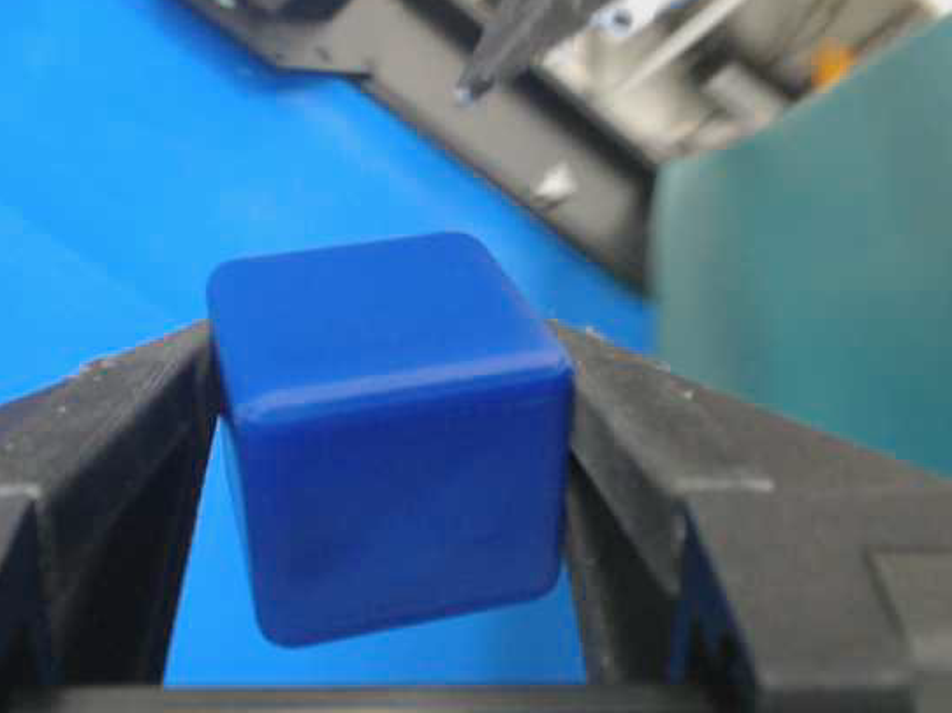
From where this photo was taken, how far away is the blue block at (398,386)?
129 millimetres.
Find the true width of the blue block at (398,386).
39 millimetres.
